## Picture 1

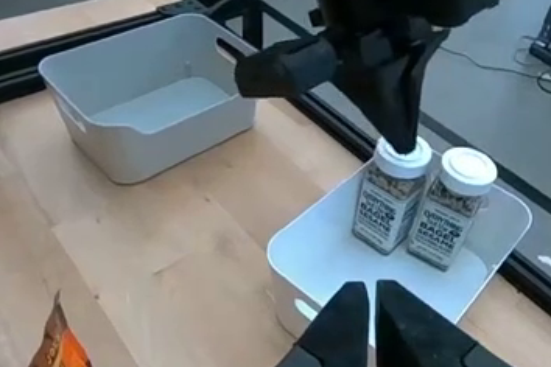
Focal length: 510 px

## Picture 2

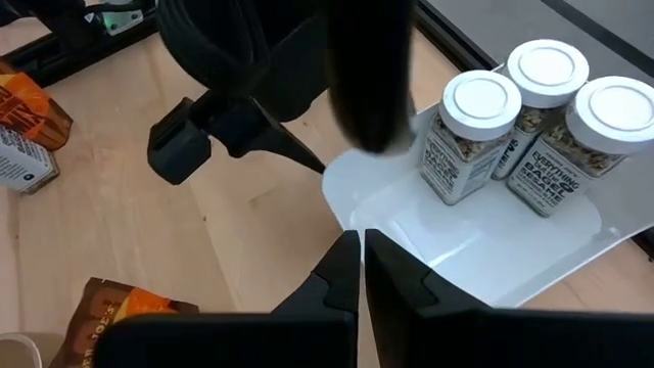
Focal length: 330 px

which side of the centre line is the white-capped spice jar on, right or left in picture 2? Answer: Right.
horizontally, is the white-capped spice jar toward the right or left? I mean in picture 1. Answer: Right.
